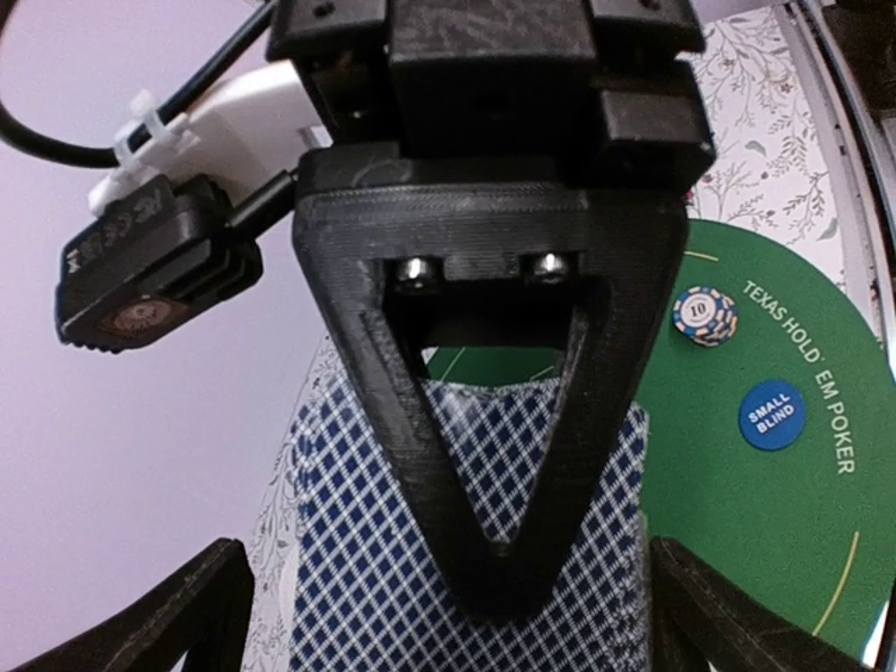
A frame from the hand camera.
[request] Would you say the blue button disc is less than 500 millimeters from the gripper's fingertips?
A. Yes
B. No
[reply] A.
